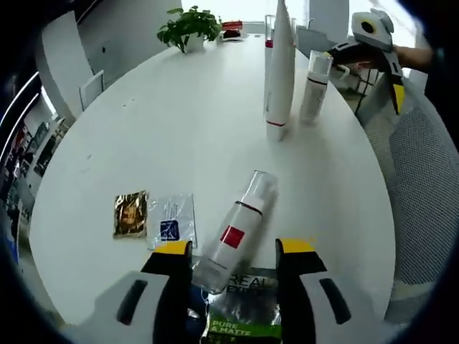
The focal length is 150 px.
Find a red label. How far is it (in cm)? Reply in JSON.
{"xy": [237, 231], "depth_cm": 11.7}
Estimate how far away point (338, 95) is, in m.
0.285
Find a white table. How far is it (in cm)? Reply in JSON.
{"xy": [178, 129], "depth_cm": 24.2}
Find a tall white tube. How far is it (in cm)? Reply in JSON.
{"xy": [278, 72], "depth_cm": 11.9}
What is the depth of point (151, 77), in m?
0.470
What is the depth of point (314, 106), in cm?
18.4
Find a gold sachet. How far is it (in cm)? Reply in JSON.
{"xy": [130, 214], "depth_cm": 16.2}
